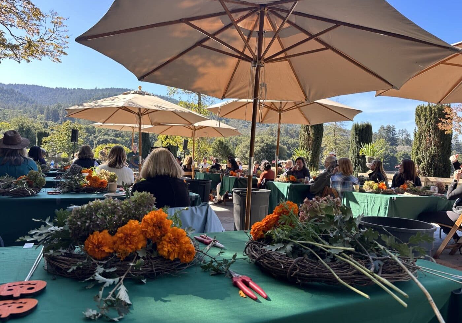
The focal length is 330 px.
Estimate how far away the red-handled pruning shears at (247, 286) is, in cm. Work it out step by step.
Edges: (229, 269), (263, 298)
Physical size parallel to the image plane ≈ 18.9 cm
Size in pixels = √((263 − 229)² + (298 − 269)²) = 45 px
Depth = focal length × physical size / size in pixels = 330 × 18.9 / 45 = 138.6 cm
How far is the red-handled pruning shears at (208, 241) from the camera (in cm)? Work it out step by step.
Edges: (195, 235), (224, 248)
Physical size parallel to the image plane ≈ 19.7 cm
Size in pixels = √((224 − 195)² + (248 − 235)²) = 32 px
Depth = focal length × physical size / size in pixels = 330 × 19.7 / 32 = 203.2 cm
